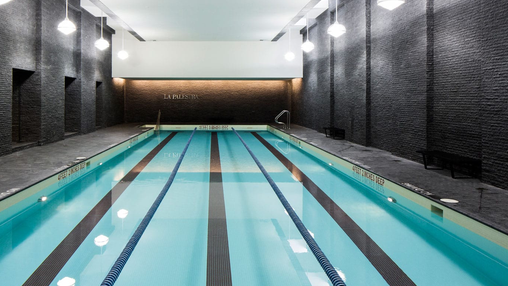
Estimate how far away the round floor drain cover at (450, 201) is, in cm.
442.2
